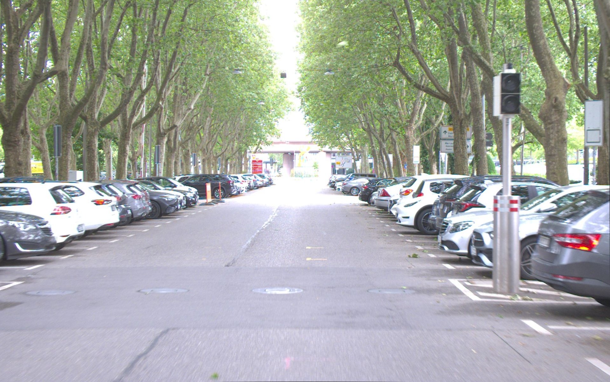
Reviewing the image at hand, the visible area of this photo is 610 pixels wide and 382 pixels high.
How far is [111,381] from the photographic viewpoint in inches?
314

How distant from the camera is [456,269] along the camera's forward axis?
705 inches

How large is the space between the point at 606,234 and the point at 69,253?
1279 centimetres

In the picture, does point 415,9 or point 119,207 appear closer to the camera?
point 119,207

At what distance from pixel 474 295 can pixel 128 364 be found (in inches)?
256

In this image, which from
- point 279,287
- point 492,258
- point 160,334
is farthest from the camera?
point 492,258

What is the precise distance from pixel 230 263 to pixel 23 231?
3629 millimetres

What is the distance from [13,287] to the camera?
15212 mm

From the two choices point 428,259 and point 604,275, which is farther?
point 428,259

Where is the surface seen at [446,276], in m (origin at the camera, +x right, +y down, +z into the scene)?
(2.19, 1.35, 16.61)

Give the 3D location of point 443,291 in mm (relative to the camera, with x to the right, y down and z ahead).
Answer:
(1897, 1394, 14663)

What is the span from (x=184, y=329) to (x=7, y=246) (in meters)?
7.47

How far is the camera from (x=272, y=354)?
30.3 feet

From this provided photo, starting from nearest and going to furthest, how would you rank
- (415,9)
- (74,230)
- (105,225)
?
(74,230)
(105,225)
(415,9)

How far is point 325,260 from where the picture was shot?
19763 millimetres

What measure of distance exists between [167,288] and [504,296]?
4.53 meters

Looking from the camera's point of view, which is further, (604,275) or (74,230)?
(74,230)

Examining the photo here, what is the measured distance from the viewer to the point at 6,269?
59.0 feet

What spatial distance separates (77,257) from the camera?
2069 centimetres

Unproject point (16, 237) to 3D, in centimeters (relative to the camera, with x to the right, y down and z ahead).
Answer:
(-496, 87, 1880)

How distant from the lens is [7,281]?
16.1 metres

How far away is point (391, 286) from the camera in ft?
50.0

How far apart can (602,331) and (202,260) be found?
10192 millimetres
